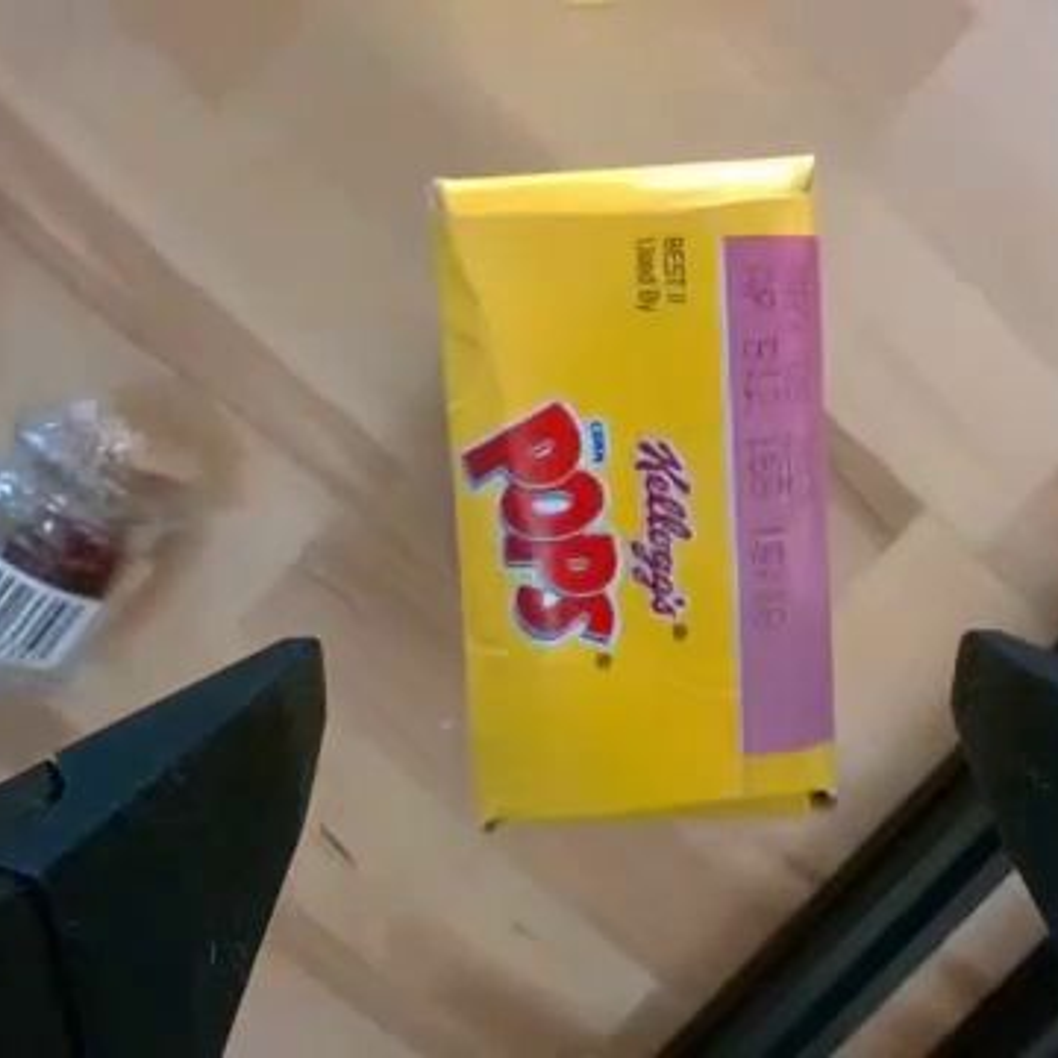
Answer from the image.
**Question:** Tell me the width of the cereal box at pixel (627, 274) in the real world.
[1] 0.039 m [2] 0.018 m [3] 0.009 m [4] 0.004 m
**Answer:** 1

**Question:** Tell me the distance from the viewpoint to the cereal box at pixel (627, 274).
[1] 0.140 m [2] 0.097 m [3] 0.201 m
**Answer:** 2

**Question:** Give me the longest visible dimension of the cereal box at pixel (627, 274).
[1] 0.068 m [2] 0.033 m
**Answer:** 1

